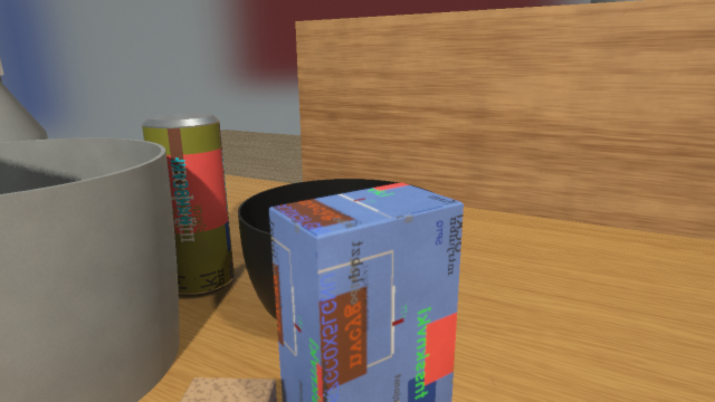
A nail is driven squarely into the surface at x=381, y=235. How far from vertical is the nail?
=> Approximately 90°.
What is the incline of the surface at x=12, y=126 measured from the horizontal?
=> Approximately 61°.
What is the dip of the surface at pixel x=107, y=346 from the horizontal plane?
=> Approximately 86°.
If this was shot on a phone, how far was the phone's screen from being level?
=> Approximately 73°.
